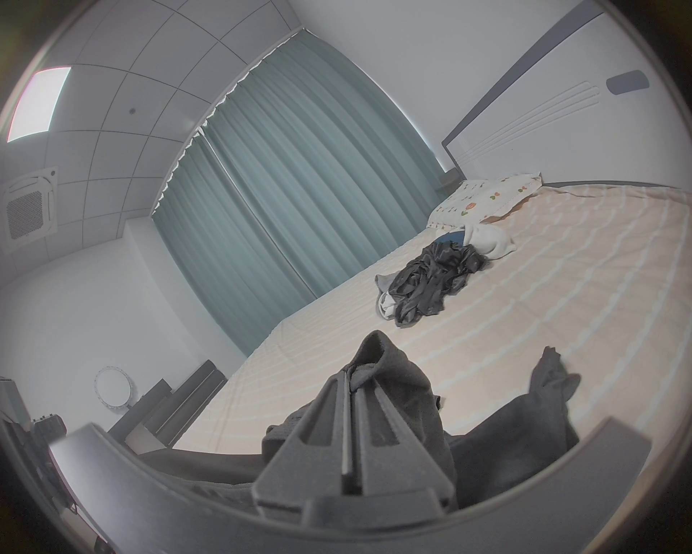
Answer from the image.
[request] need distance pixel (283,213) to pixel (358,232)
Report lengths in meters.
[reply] 0.764 meters
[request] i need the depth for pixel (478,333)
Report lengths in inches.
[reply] 11.8 inches
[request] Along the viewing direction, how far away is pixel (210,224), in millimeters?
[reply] 1892 millimeters
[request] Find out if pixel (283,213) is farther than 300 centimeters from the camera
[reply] no
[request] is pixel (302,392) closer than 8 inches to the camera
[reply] no
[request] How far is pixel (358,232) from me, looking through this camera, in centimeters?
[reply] 168.8 centimeters
